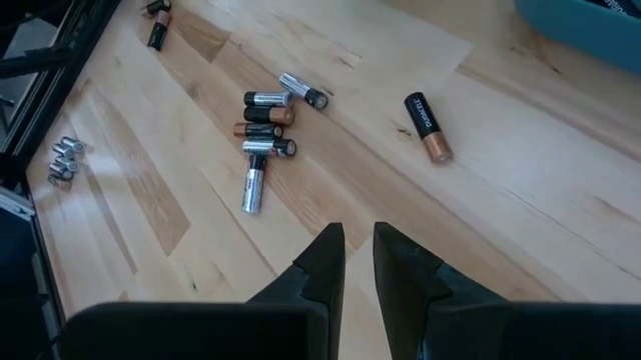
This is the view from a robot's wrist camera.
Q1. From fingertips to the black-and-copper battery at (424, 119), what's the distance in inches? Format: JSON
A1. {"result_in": 5.0}

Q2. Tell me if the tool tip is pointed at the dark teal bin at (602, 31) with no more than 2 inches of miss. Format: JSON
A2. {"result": false}

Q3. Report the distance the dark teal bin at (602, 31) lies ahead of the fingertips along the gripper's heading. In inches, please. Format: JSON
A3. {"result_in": 2.7}

